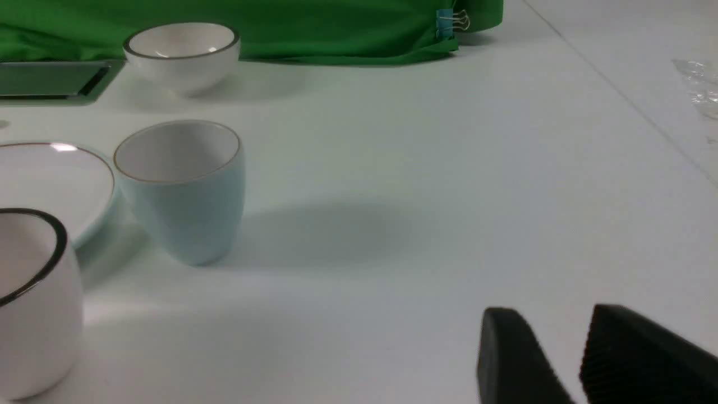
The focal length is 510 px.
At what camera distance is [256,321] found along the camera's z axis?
0.303 m

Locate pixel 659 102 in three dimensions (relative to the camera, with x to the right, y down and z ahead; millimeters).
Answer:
(317, -119, 558)

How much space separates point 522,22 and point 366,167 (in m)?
0.475

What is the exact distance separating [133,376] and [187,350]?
0.029 metres

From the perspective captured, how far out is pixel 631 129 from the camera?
19.90 inches

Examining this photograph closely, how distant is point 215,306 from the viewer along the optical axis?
12.27 inches

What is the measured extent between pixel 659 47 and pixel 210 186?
664 millimetres

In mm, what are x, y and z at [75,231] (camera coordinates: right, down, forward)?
(-198, 14, 344)

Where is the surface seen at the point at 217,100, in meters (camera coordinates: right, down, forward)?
(-0.159, -0.116, 0.536)

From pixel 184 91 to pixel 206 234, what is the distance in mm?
265

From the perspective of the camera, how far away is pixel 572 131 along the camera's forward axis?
50.1 cm

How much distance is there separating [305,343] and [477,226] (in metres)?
0.160

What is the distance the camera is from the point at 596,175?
0.439 m

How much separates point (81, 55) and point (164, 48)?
13.6 cm

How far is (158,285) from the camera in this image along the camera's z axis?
1.062 feet

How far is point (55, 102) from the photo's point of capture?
1.719 ft

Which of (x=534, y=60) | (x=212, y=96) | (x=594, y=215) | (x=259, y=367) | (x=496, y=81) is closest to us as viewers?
(x=259, y=367)

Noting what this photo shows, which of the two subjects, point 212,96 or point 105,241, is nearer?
point 105,241

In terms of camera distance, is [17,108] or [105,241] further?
[17,108]

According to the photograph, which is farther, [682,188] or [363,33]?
[363,33]

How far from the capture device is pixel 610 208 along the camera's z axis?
0.401 metres

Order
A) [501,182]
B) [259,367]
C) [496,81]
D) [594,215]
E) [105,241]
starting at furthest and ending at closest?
[496,81] > [501,182] > [594,215] > [105,241] > [259,367]

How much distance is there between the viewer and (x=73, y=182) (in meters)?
0.395
